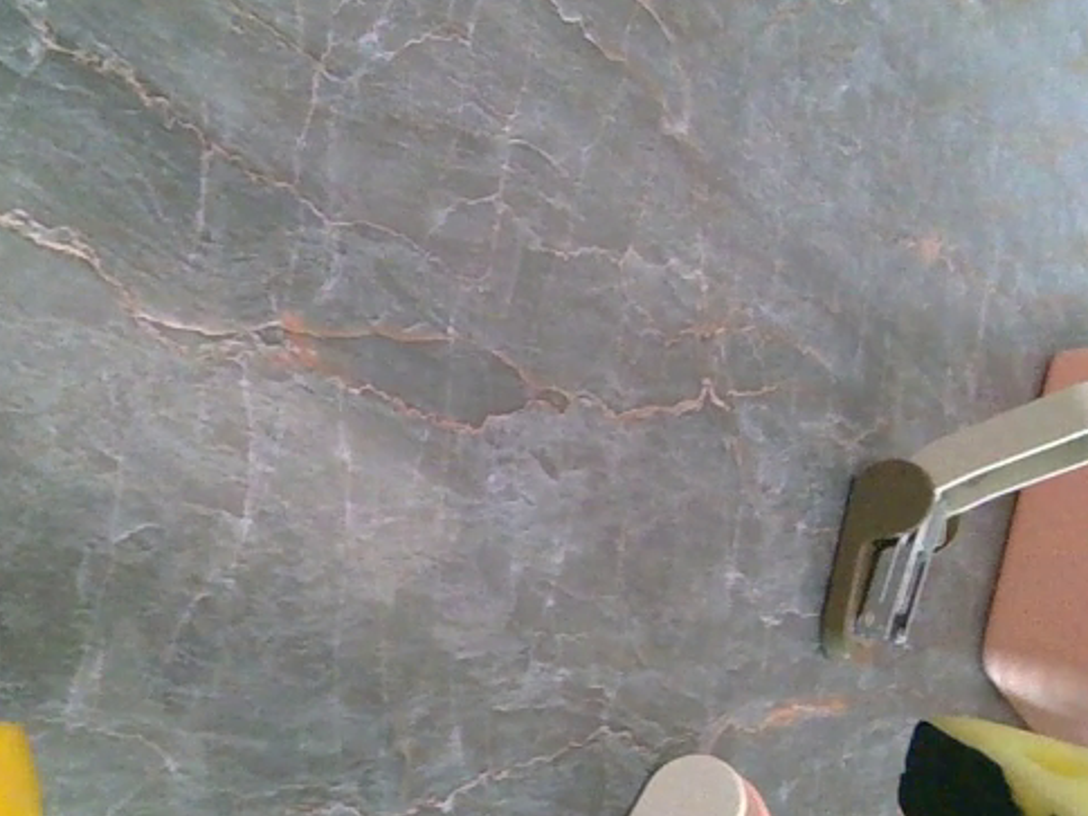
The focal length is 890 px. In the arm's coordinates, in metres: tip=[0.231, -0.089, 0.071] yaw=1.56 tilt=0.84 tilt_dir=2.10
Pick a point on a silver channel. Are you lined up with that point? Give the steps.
Silver channel: pixel (907, 581)
Where the gripper would land if lowered straight down: (192, 646)
Error right in the image ≈ 0.228 m
Error up in the image ≈ -0.025 m, ignoring height (the point only appears above the landing spot because of the viewpoint)
Image right, in the arm's axes = (cos(yaw), sin(yaw)) = (cos(1.56), sin(1.56)) = (0.011, 1.000)
Image up, in the arm's axes = (-sin(yaw), cos(yaw)) = (-1.000, 0.011)
Move = error right * image right + error up * image up = 0.228 * (0.011, 1.000) + (-0.025) * (-1.000, 0.011) = (0.028, 0.228) m
Goal = tip + move = (0.231, -0.089) + (0.028, 0.228) = (0.259, 0.139) m
Distance to move = sqrt(0.028^2 + 0.228^2) = 0.230 m
Lined up (within 0.02 m)? 0.230 >= 0.02, so no
